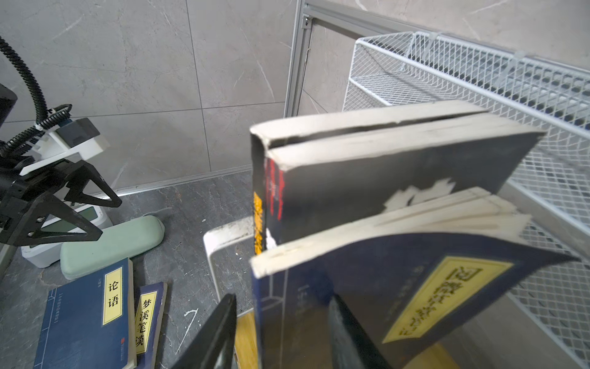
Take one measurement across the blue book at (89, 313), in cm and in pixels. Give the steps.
Actual span ≈ 15.0 cm
Edge pixels: (45, 313), (133, 313)
Span in the image = 133 - 45 = 88 px
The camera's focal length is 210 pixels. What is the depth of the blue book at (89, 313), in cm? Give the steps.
Distance = focal length · actual span / span in the image = 210 · 15.0 / 88 = 35.8 cm
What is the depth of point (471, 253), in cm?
9.3
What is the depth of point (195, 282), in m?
0.43
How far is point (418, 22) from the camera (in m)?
0.31
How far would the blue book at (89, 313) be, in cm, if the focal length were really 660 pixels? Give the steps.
Distance = focal length · actual span / span in the image = 660 · 15.0 / 88 = 112.5 cm
